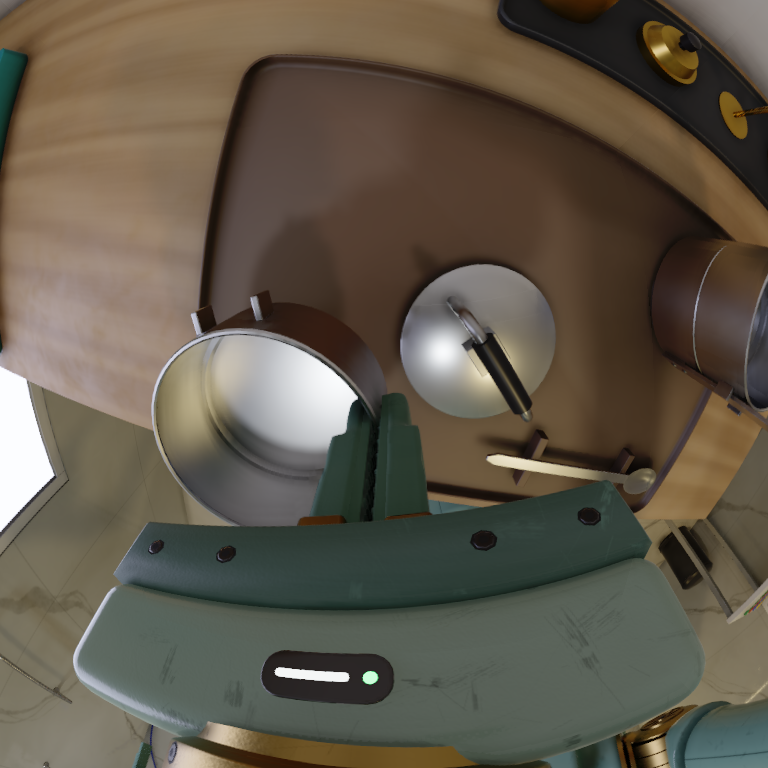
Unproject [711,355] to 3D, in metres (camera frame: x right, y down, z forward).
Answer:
(0.212, -0.018, 0.150)

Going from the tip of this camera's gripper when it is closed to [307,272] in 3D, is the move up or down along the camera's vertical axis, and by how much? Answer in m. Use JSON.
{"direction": "up", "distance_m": 0.087}

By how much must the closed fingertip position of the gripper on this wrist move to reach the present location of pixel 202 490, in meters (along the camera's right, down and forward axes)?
(-0.096, 0.043, 0.007)

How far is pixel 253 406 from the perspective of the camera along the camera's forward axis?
0.190 m

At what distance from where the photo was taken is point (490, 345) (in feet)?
0.541

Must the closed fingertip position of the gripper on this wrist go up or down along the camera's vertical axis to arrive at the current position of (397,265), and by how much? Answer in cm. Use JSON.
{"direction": "up", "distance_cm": 9.0}

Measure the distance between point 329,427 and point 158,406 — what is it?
95 millimetres

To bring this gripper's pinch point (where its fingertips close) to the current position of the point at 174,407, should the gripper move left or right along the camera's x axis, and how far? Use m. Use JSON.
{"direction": "left", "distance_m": 0.105}

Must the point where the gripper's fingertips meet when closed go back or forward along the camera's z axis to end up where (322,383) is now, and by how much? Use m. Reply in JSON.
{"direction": "forward", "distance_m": 0.030}

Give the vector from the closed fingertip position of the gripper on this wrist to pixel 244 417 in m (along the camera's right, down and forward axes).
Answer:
(-0.082, 0.006, 0.041)

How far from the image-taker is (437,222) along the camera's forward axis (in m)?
0.199

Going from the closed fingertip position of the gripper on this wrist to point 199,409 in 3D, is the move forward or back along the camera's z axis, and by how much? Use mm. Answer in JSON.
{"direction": "forward", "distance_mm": 27}

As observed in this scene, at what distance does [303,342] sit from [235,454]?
0.383ft

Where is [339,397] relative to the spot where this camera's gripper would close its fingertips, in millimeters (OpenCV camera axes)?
(-23, -6, 33)

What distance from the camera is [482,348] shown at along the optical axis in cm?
16.6

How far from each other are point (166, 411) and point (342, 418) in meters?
0.095

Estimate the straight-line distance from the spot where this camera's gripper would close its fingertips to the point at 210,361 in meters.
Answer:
0.103

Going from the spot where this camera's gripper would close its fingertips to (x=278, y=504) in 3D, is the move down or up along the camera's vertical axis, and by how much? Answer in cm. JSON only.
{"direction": "down", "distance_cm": 5.5}

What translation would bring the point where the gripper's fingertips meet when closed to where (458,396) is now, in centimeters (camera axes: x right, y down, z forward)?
(5.3, -0.5, 8.6)

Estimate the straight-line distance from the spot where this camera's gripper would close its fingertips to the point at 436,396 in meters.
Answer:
0.094
